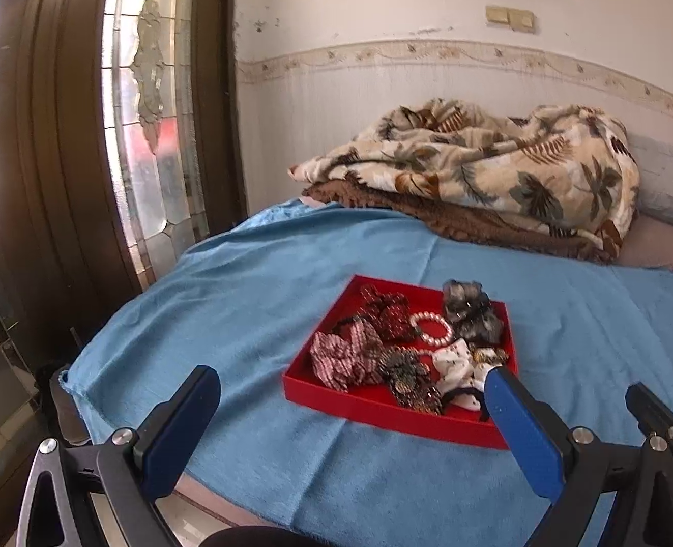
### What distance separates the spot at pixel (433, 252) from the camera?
Around 25.3 inches.

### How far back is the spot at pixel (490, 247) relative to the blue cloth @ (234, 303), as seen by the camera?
Around 7.6 inches.

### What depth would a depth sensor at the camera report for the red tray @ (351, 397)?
Around 10.4 inches.

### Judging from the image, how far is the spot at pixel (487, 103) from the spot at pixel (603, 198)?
Around 19.6 inches.

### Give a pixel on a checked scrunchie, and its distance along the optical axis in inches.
(339, 362), 12.3 inches

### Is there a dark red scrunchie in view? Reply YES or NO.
YES.

